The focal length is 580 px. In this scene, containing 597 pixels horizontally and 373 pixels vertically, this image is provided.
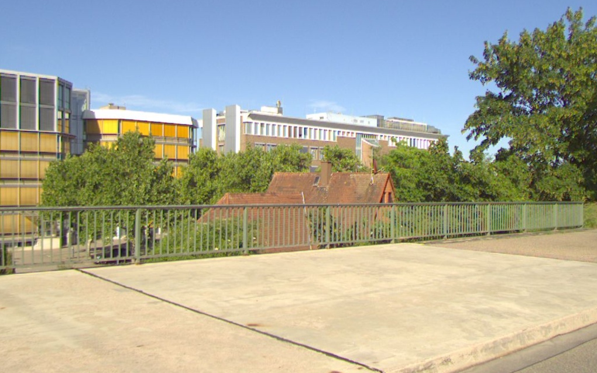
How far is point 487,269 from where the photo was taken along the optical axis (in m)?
9.91

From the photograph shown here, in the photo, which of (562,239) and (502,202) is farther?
(502,202)

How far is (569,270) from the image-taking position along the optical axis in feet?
33.1

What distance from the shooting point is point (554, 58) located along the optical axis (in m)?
28.2

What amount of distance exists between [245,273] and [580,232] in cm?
1378

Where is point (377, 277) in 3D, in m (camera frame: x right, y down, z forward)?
(1.19, 1.31, 8.84)

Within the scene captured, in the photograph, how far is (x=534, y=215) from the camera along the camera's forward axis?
19193 mm

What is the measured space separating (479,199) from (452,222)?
2877 millimetres

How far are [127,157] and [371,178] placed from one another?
29528 mm

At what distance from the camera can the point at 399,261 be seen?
10.6 m

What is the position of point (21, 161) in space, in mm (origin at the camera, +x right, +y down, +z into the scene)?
(-36373, -3126, 74510)

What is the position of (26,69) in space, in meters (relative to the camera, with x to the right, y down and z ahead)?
(-36.02, -14.80, 75.05)

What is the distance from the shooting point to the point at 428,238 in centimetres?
1531

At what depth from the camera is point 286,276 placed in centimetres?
866

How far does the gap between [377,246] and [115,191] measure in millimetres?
51007

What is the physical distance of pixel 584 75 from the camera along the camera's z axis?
2957 centimetres

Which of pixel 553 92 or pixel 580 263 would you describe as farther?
pixel 553 92

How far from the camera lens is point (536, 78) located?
30687mm

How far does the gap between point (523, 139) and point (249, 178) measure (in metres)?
43.7

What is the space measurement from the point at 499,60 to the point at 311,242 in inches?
926

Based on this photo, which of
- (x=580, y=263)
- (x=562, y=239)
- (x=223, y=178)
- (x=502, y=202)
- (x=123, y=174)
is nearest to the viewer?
(x=580, y=263)

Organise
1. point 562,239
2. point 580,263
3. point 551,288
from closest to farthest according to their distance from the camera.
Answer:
point 551,288, point 580,263, point 562,239

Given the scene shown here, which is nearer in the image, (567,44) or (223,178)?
(567,44)
